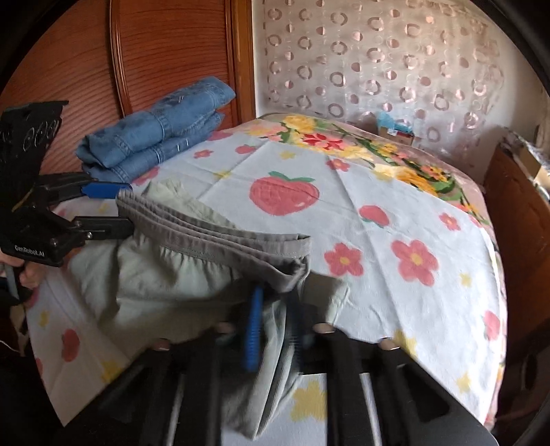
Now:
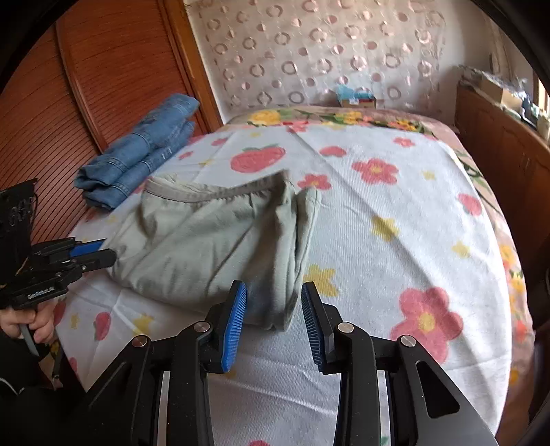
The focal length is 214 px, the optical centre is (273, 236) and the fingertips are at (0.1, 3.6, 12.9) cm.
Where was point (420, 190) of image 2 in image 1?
[453, 301]
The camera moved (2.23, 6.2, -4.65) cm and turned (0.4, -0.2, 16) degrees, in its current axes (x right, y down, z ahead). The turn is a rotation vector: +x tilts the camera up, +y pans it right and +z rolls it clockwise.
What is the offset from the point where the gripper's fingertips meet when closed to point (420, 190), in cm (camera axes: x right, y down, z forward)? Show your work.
Match in image 1: (453, 301)
Lens distortion: too large to triangulate
Estimated depth ≈ 18.1 cm
Right of the camera ≈ 15.3 cm
Down from the camera ≈ -4.7 cm
Offset = (right, down, depth) - fingertips = (15.3, -4.7, 18.1) - (0.1, 3.6, 12.9) = (15.2, -8.3, 5.2) cm
Between the fingers? no
